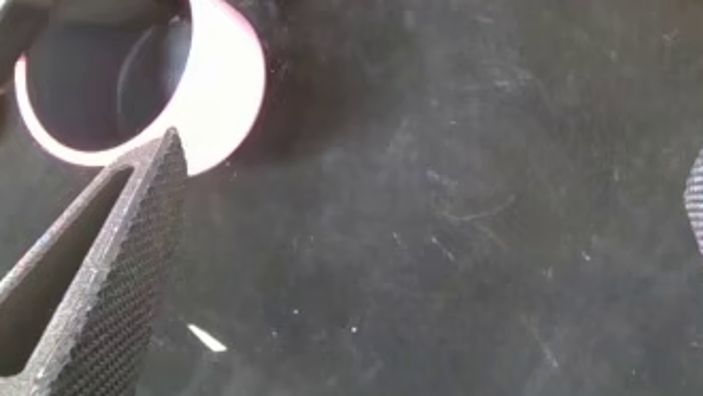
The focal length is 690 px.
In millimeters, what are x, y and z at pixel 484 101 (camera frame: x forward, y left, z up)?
(301, -59, 42)

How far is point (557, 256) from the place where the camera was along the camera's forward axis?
288mm

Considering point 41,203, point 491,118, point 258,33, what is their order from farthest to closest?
point 41,203 > point 258,33 > point 491,118

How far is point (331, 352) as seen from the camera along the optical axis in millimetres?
318

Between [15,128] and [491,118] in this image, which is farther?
[15,128]

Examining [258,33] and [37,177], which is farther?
[37,177]

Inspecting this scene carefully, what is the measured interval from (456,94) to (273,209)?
0.10m

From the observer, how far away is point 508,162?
29.7 centimetres

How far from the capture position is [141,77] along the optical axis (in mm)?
326

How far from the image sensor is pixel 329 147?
0.32 m

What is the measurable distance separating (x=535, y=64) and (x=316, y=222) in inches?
4.77

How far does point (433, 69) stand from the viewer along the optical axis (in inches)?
12.19

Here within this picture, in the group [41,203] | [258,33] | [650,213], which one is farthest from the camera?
[41,203]

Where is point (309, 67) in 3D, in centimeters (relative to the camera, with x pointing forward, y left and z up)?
(32.9, 1.9, 6.2)

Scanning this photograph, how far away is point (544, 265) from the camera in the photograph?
29.0 centimetres

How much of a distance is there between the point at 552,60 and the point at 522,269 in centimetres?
9.0

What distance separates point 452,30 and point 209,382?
20.1cm

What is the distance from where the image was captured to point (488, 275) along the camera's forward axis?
0.30 meters

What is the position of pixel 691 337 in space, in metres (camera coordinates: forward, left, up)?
(0.270, -0.136, -0.056)

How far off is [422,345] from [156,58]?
0.591 ft

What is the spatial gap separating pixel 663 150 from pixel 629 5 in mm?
63

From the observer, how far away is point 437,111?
0.31 meters

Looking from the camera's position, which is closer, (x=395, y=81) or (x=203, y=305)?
(x=395, y=81)
